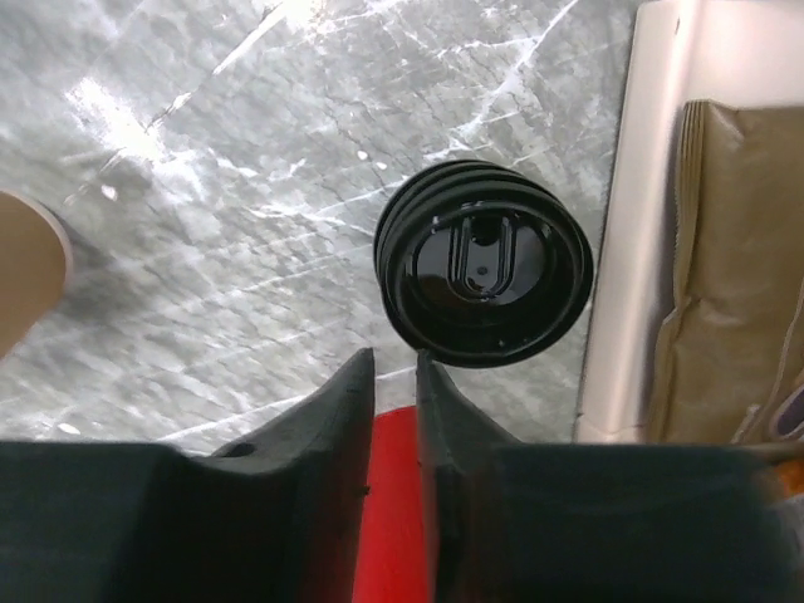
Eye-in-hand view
[INFO] the black lid located at (484, 260) side relative to gripper (left/right): Right
[INFO] TCP to the black lid located at (484, 260) along tool axis: 2.7 inches
